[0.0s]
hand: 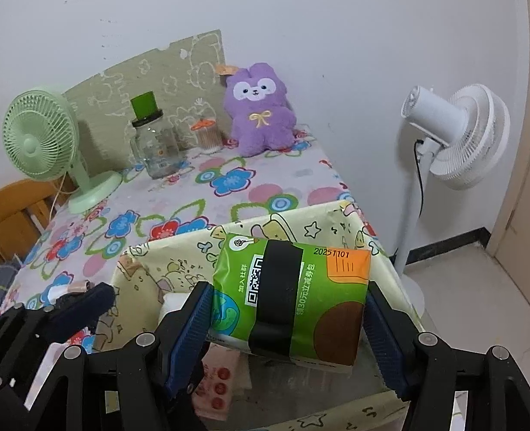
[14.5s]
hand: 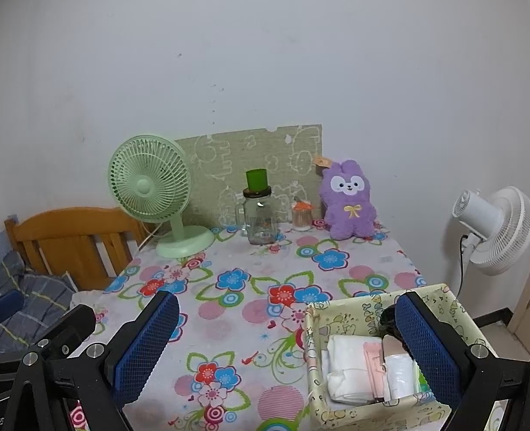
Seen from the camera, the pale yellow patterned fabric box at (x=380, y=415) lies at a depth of 16.1 cm.
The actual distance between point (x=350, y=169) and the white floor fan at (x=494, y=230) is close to 47.8 cm.
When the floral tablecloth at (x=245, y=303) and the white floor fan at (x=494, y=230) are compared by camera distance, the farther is the white floor fan.
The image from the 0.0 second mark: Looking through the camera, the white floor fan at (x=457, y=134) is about 47.9 cm away.
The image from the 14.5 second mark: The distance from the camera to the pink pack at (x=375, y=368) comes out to 23.7 cm.
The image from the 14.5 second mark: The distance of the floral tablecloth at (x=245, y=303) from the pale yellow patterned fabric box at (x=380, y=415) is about 33.8 cm.
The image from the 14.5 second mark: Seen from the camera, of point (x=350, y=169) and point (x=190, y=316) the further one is point (x=350, y=169).
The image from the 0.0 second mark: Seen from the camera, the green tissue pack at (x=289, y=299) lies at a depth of 10.4 cm.
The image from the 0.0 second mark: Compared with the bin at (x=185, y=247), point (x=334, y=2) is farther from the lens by 26.8 cm.
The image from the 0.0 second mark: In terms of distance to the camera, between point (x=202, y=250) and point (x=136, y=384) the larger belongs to point (x=202, y=250).
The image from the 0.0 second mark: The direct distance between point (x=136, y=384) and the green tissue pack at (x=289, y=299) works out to 6.7 cm.
